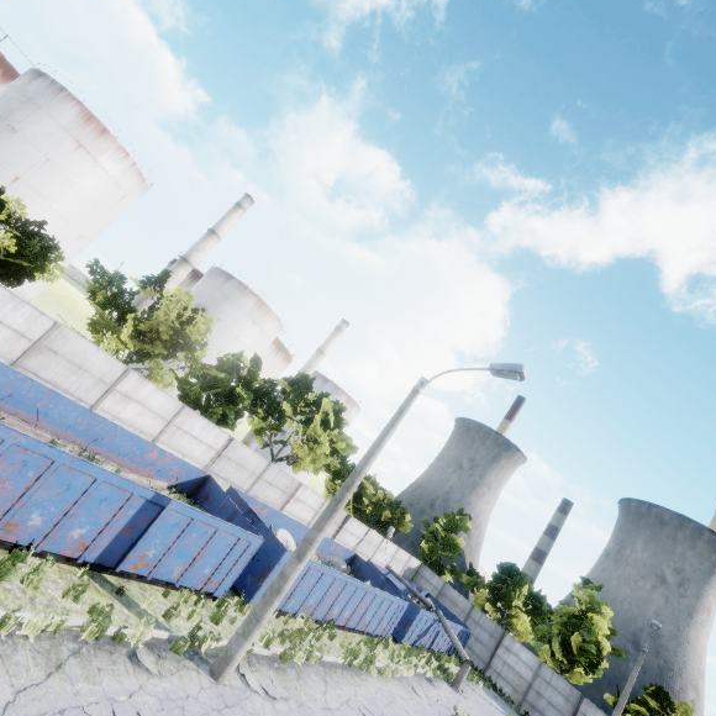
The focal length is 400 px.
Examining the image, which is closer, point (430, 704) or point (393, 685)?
point (393, 685)

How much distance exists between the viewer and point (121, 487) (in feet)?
29.9

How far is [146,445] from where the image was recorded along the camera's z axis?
13608mm

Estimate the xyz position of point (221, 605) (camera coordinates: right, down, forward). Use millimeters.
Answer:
(-4240, 7640, 12012)

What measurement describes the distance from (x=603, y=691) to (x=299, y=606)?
93628mm

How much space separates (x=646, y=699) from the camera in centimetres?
2936

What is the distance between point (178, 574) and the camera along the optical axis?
11.0 meters

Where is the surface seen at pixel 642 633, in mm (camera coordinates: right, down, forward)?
(57038, 55628, 81353)

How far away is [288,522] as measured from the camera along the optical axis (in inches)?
773

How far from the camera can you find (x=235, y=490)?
1637 cm

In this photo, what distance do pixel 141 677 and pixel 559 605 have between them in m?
35.4

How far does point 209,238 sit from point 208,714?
46.3 meters

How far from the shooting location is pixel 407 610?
22945 millimetres

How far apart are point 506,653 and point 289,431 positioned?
1673 inches

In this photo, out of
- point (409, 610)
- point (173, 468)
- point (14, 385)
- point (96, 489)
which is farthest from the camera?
point (409, 610)

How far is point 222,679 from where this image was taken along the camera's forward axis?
9.06m

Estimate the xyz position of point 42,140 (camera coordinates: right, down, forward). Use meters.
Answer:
(-27.19, -18.70, 33.10)

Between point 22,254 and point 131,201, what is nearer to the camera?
point 22,254

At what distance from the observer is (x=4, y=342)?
1218 cm

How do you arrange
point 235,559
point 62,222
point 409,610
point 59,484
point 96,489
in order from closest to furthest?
1. point 59,484
2. point 96,489
3. point 235,559
4. point 409,610
5. point 62,222

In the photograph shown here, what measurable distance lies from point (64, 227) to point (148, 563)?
126 ft

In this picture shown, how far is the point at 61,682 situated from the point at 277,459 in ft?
70.5

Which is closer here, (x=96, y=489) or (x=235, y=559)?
(x=96, y=489)
